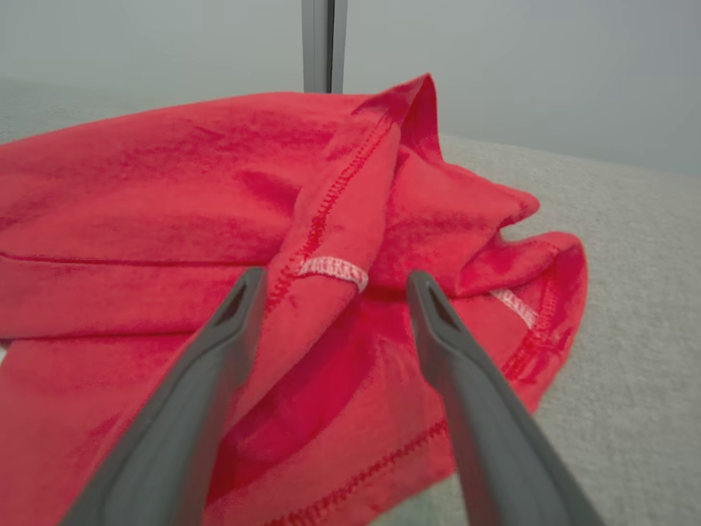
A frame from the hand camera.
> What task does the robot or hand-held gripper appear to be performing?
It appears to be handling a piece of fabric, possibly in order to pick it up or fold it.
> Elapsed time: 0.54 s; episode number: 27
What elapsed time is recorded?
0.54 s
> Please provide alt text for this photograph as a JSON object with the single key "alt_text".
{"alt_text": "Two gripper fingers positioned over a crumpled red cloth with visible seams, lying on a pale grey surface."}
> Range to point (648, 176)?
277 mm
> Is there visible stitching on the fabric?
Yes, lines of stitching are visible on the fabric.
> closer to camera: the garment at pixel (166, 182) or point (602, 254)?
the garment at pixel (166, 182)
